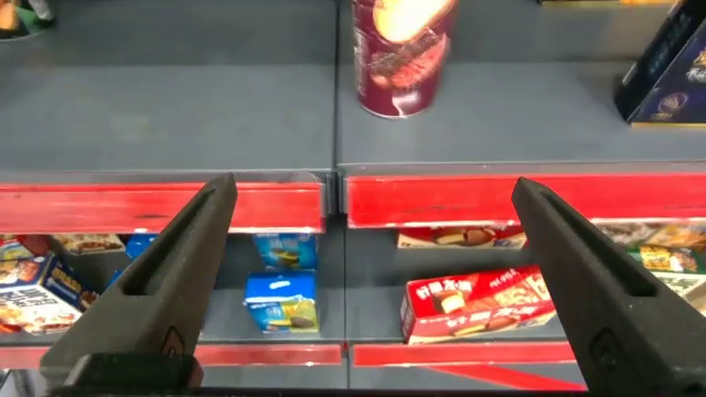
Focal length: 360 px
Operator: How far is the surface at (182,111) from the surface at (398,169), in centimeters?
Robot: 19.5 centimeters
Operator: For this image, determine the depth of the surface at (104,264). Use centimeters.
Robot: 71.3 centimeters or so.
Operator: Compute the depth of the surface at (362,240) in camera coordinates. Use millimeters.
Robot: Roughly 725 millimeters.
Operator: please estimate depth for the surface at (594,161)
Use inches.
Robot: I'd estimate 10.6 inches.
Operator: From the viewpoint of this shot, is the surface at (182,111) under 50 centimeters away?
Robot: Yes
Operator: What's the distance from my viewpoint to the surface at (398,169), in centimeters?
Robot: Estimated at 27.0 centimeters.
